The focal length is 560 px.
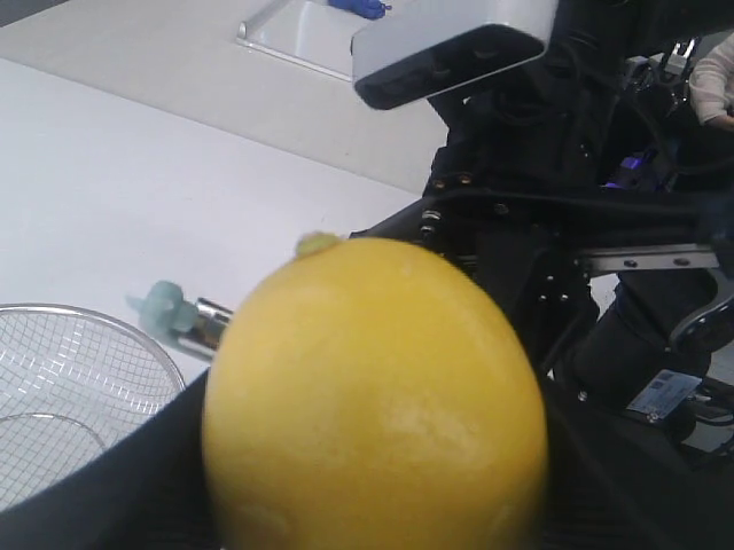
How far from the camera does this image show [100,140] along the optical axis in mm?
673

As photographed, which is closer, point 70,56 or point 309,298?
point 309,298

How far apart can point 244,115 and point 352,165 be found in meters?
0.183

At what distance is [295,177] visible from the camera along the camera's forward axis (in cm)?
70.9

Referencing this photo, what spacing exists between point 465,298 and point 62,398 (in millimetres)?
371

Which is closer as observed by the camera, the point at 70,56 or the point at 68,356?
the point at 68,356

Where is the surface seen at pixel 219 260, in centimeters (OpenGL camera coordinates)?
(-14.3, -1.1, -55.4)

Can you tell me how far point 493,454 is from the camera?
0.075 meters

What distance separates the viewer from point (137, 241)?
21.60 inches

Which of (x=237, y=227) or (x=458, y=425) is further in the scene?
(x=237, y=227)

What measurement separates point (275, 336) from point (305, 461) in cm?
1.7

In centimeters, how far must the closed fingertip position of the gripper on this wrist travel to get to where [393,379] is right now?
4.7

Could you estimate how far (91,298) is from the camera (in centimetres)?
48.0

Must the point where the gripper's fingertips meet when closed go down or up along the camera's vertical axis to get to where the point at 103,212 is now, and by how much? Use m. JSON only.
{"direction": "up", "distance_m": 0.069}

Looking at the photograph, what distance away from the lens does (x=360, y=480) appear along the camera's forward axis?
73 mm

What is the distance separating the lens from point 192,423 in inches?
3.35

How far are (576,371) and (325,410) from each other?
0.507m

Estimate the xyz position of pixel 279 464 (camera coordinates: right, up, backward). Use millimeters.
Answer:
(-11, -28, -73)

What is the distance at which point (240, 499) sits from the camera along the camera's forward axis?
74mm

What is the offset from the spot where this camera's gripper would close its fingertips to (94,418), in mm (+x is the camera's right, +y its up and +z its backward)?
(-178, -79, -253)

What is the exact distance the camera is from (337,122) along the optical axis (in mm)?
895

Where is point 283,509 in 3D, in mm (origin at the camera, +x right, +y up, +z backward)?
(-10, -30, -67)

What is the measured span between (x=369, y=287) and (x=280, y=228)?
0.544 meters

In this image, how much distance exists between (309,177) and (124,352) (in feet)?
1.290

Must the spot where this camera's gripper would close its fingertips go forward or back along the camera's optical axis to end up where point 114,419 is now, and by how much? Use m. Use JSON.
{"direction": "forward", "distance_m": 0.250}

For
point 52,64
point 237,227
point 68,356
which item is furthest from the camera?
point 52,64

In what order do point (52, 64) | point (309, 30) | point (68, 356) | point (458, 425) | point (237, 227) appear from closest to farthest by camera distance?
1. point (458, 425)
2. point (68, 356)
3. point (237, 227)
4. point (52, 64)
5. point (309, 30)
